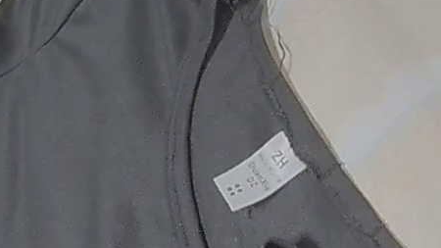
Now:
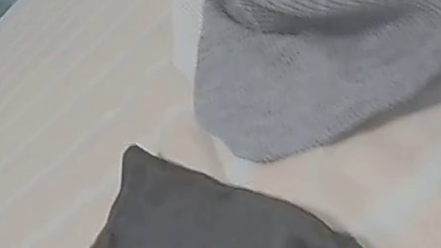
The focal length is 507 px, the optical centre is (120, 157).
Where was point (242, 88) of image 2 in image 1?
out of view
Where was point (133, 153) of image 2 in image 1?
out of view
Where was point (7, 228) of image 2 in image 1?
out of view
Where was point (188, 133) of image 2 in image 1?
out of view
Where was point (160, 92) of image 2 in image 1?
out of view
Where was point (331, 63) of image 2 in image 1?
out of view
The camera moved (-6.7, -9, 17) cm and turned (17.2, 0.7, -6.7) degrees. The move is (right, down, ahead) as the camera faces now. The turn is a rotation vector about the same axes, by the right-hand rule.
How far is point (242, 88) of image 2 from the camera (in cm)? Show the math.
Same point in image 1: out of view, so can't triangulate
Depth by eye ≈ 24.9 cm
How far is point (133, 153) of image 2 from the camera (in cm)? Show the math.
Same point in image 1: out of view, so can't triangulate
Depth by eye ≈ 30.9 cm
